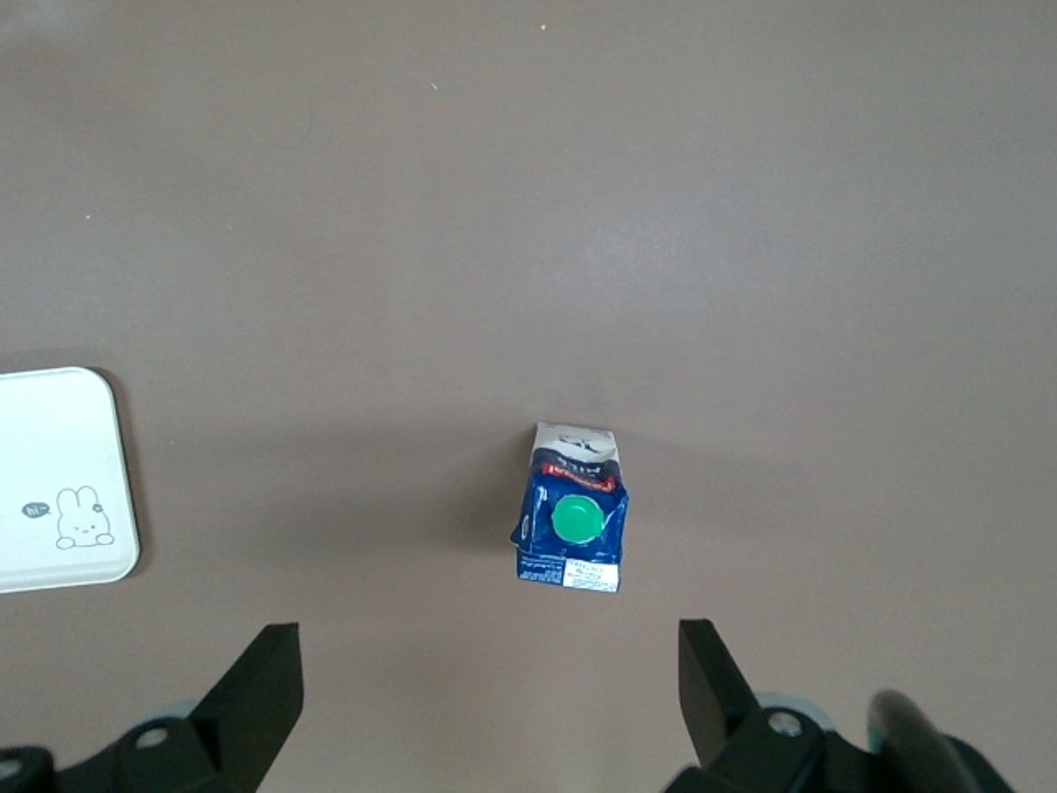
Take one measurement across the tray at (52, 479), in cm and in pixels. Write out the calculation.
Real span ≈ 22.4 cm
Edges: (71, 367), (71, 585)
Apparent span = 585 - 367 = 218 px
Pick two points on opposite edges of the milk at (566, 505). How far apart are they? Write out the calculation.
Real span ≈ 7.0 cm
Edges: (524, 501), (624, 512)
Apparent span = √((624 - 524)² + (512 - 501)²) = 101 px
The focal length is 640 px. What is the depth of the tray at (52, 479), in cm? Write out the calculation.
Distance = focal length · real span / apparent span = 640 · 22.4 / 218 = 65.8 cm
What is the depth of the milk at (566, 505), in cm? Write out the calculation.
Distance = focal length · real span / apparent span = 640 · 7.0 / 101 = 44.4 cm
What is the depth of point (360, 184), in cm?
60.8
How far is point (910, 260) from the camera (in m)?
0.61
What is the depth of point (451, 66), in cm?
59.3
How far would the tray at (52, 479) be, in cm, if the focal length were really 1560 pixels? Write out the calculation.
Distance = focal length · real span / apparent span = 1560 · 22.4 / 218 = 160.3 cm
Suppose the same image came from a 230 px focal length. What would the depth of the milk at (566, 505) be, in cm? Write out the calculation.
Distance = focal length · real span / apparent span = 230 · 7.0 / 101 = 15.9 cm
